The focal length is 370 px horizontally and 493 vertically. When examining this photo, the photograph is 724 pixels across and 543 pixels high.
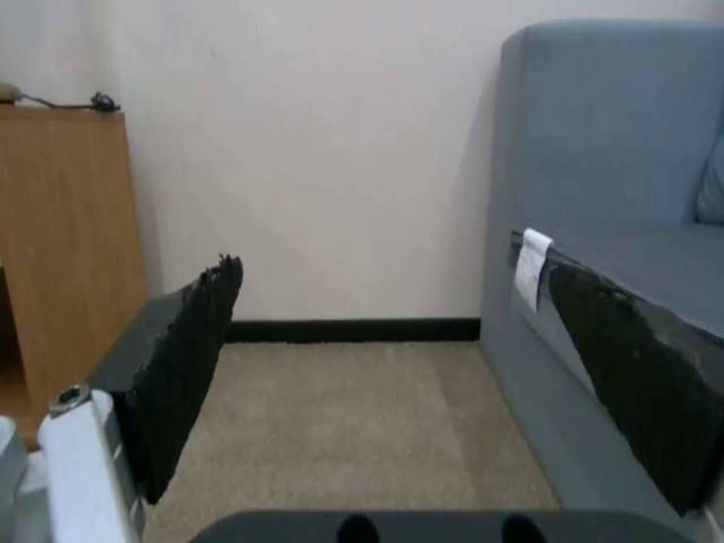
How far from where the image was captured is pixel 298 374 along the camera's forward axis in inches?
33.59

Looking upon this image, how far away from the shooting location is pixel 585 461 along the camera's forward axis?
0.485 metres

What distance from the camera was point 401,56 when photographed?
0.837 metres

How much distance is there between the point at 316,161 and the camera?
34.64 inches

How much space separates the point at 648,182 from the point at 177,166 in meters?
1.025

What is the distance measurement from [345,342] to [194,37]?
25.54 inches

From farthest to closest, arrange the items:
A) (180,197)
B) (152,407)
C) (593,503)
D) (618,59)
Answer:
(180,197), (618,59), (593,503), (152,407)

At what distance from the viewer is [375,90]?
0.851 m

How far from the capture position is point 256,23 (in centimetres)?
81.4

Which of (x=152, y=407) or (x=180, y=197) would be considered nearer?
(x=152, y=407)

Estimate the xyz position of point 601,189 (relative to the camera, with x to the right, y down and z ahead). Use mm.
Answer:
(482, -127, 731)

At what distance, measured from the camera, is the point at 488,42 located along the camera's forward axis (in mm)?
835

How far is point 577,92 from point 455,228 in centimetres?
33.7

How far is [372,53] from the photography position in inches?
32.84

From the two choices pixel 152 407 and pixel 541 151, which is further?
pixel 541 151

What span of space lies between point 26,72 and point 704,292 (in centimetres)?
123.1

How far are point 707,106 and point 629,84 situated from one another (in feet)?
0.497

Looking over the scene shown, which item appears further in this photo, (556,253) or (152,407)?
(556,253)

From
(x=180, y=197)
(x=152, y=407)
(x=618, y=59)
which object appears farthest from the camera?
(x=180, y=197)

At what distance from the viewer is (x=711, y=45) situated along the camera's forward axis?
0.693 metres

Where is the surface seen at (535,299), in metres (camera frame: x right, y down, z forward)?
(0.277, 0.031, 0.583)

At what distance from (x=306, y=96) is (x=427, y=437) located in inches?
24.35

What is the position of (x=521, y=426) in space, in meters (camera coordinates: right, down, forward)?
(0.304, 0.220, 0.695)
